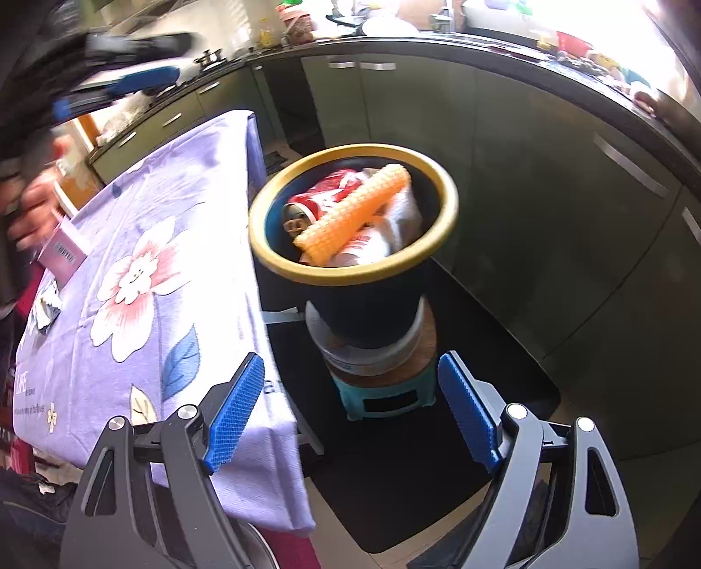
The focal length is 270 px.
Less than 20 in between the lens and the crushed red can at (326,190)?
yes
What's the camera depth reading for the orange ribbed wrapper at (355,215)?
approx. 10.8 in
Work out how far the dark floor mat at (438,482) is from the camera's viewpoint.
approx. 23.7 in
